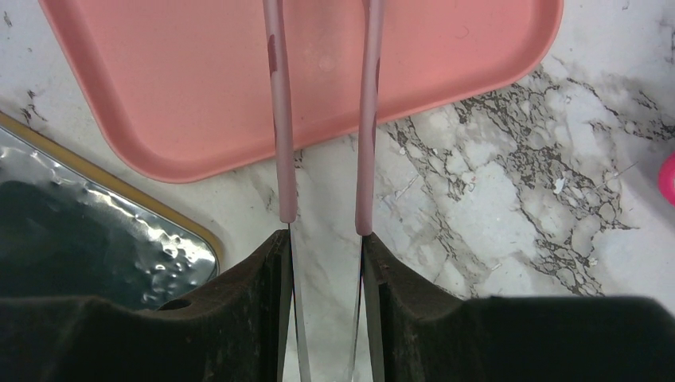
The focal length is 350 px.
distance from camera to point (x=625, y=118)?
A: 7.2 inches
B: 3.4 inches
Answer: A: 7.2 inches
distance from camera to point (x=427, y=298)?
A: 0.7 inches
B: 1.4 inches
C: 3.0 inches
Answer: C: 3.0 inches
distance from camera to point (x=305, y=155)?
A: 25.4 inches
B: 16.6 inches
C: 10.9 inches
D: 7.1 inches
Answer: D: 7.1 inches
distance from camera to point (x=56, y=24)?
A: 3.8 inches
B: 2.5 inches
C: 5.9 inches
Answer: C: 5.9 inches
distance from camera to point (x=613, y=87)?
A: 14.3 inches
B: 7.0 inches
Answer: B: 7.0 inches
